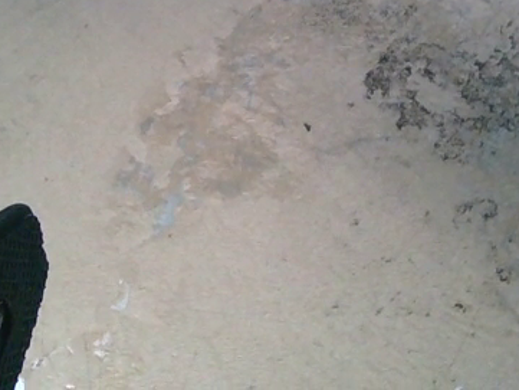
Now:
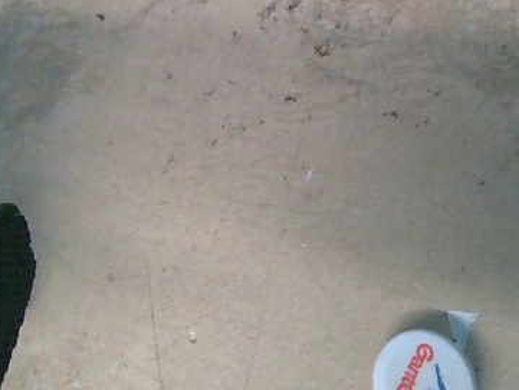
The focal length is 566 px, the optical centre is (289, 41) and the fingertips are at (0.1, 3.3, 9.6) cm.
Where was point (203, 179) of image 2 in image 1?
[360, 341]
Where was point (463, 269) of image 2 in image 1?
out of view
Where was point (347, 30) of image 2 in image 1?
out of view
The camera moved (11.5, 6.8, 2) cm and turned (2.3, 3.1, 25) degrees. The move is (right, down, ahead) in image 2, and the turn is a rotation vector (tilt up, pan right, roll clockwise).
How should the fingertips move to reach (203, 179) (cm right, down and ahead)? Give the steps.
Match in image 1: (360, 341)
Lens distortion: small
Without the rotation = (360, 341) rotated by (-2.3, -3.1, -25) degrees = (457, 314)
Parallax in x = 457 − 203 = 254 px
Pixels from centre = 457 − 289 = 168 px
Depth = (focal length × move right − pixels from centre × move ahead) ÷ parallax = (566 × 11.5 − 168 × 2) ÷ 254 = (6509 − 336) ÷ 254 = 6173 ÷ 254 = 24.3 cm
Right of the camera = (x − centre x) × depth ÷ focal length = (203 − 289) × 24.3 ÷ 566 = -3.7 cm
Down from the camera = (y − centre y) × depth ÷ focal length = (179 − 41) × 24.3 ÷ 566 = 5.9 cm
From the fingertips = (right, down, depth) − fingertips = (-3.7, 5.9, 24.3) − (0.1, 3.3, 9.6) = (-3.8, 2.6, 14.7) cm
Would the fingertips close on that exact spot? no
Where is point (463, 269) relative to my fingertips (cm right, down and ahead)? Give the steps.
Match in image 1: out of view, so can't triangulate
Estimated depth ≈ 19.8 cm
Right of the camera ≈ 6.2 cm
Down from the camera ≈ 8.1 cm
From the fingertips = (right, down, depth) − fingertips = (6.2, 8.1, 19.8) − (0.1, 3.3, 9.6) = (6.1, 4.8, 10.2) cm
Would the fingertips close on that exact spot? no
